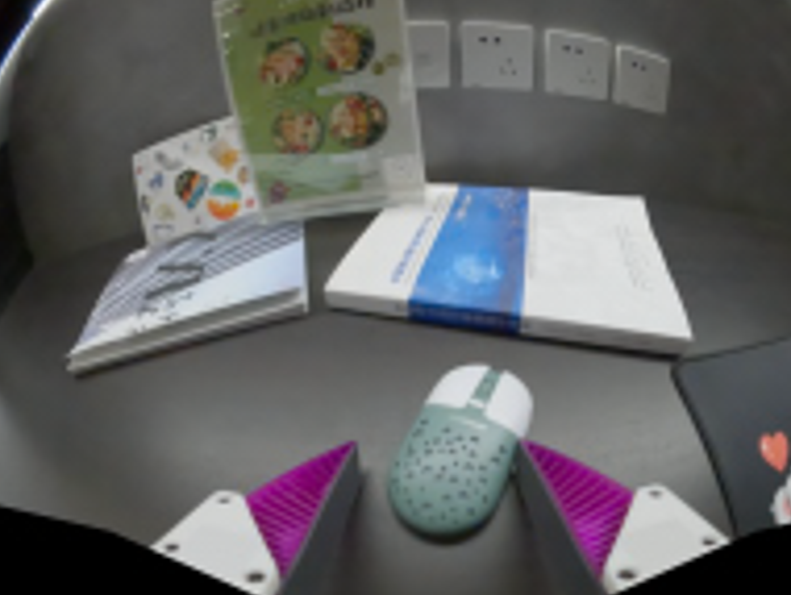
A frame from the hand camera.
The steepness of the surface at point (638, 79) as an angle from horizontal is 88 deg.
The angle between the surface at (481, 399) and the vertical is 82 deg.
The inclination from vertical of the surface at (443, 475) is 67 deg.
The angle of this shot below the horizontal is 38 deg.
